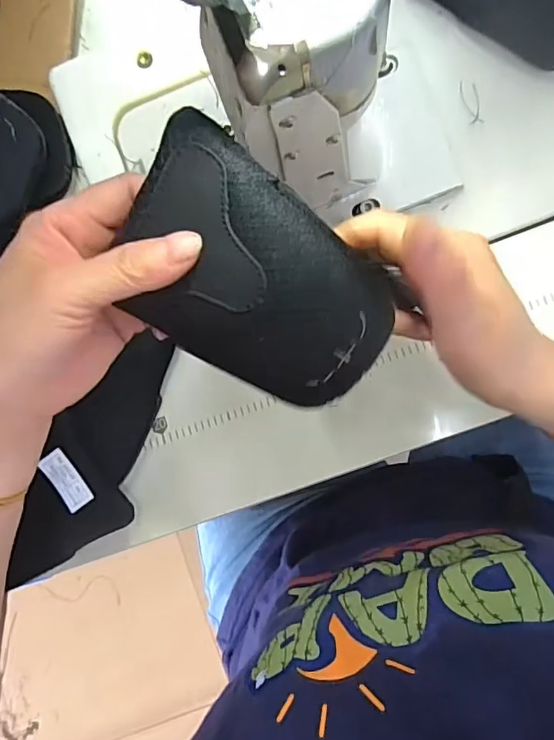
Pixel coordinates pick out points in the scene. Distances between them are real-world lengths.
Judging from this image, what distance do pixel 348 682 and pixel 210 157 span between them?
0.708 feet

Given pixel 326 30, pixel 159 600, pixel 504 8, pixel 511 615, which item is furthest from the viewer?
pixel 159 600

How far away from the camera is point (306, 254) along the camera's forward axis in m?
0.219

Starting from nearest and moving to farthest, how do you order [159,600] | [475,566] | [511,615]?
[511,615]
[475,566]
[159,600]

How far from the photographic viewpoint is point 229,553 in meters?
0.485

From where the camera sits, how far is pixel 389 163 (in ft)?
1.101

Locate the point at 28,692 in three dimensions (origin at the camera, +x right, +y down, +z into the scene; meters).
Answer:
(-0.538, 0.701, 1.131)

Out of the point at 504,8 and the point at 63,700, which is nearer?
the point at 504,8

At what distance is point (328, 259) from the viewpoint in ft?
0.723

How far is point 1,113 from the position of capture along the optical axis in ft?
1.164

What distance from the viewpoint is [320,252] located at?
22.0cm

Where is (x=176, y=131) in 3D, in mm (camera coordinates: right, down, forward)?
(-40, -97, 210)

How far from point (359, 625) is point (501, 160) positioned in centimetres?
29.8

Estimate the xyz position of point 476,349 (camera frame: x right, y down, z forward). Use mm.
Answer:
(85, -9, 210)

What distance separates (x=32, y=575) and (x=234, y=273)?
0.254 m

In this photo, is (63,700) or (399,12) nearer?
(399,12)

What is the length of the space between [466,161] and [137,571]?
42.69 inches

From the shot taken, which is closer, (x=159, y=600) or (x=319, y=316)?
(x=319, y=316)

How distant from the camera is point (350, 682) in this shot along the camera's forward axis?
19.4cm

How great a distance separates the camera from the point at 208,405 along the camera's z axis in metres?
0.364

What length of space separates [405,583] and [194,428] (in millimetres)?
187

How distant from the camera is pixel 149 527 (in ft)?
1.191

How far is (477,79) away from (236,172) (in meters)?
0.221
